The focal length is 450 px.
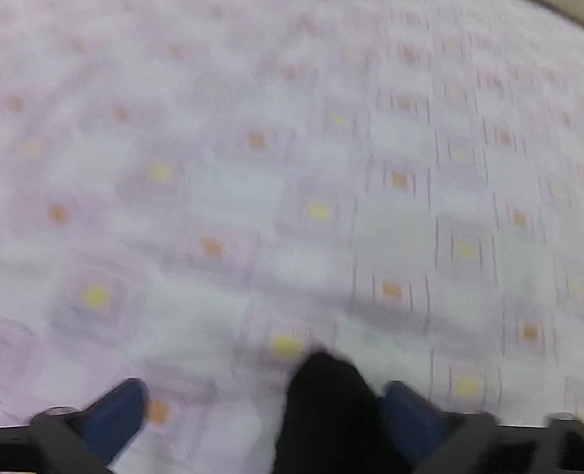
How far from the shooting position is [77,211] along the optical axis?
20.1 centimetres

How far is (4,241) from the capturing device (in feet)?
0.608

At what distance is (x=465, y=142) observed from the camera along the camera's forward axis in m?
0.283

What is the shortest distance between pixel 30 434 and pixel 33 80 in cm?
27.7

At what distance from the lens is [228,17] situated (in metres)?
0.335

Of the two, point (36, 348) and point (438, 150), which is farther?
point (438, 150)

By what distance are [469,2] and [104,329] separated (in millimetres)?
548

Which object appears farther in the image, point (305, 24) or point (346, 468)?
point (305, 24)

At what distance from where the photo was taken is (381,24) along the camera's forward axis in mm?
370

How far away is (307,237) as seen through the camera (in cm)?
21.2

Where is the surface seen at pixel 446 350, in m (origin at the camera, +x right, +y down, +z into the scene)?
(0.072, 0.051, 0.190)

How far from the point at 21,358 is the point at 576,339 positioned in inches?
11.09

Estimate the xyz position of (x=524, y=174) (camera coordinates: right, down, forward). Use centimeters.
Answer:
(16.3, -4.8, 27.7)

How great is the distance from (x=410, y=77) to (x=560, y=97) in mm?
185

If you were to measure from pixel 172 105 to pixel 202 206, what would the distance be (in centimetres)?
8.5

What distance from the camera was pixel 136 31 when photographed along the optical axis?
1.019 ft

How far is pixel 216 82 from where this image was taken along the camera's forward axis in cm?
27.6

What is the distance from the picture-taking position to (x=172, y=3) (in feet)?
1.132

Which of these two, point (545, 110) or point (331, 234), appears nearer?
point (331, 234)

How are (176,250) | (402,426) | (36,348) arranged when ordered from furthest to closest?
(176,250) → (36,348) → (402,426)

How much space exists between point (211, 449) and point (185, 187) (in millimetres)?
129

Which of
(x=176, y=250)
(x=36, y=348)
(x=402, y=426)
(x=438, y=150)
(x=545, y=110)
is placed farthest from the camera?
(x=545, y=110)

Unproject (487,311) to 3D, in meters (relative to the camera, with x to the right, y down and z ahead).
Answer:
(0.100, 0.036, 0.206)
